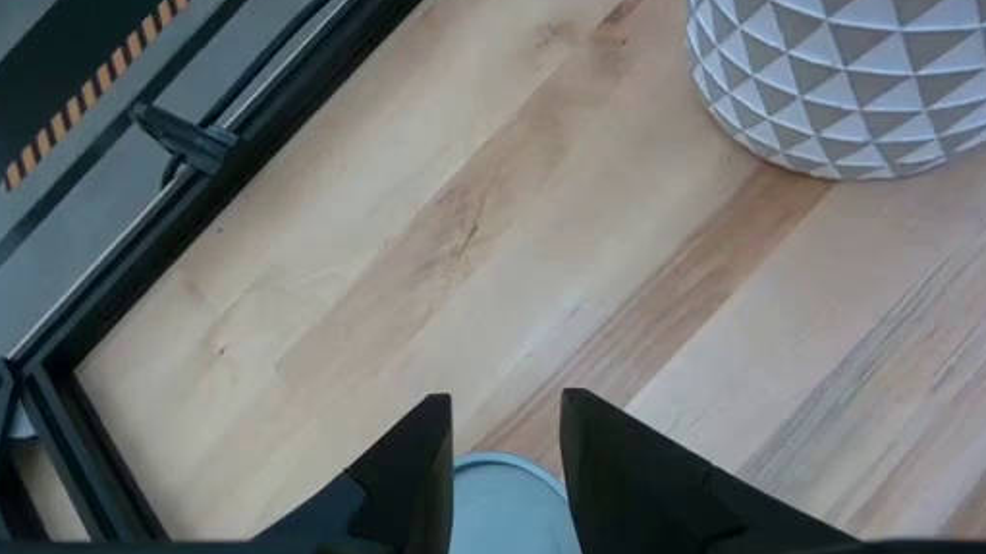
Question: Relative to the gripper's current aim, how far over and up or down is the white patterned pot @ x=863, y=55 (cm)? Positive means right and down.
Answer: (+10.9, -6.4)

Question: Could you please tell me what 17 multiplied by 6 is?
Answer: 102

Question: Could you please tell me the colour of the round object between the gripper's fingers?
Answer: Pale blue

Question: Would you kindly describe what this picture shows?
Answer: A black two-fingered gripper is above a light wooden surface, with a round pale blue object between its fingers, a white container with a raised triangle pattern at the upper right, and a black frame on the left.

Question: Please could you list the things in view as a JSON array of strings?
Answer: ["black gripper fingers", "round pale blue object", "white container with a triangle pattern", "wooden surface", "black frame", "black cable", "orange and black striped strip"]

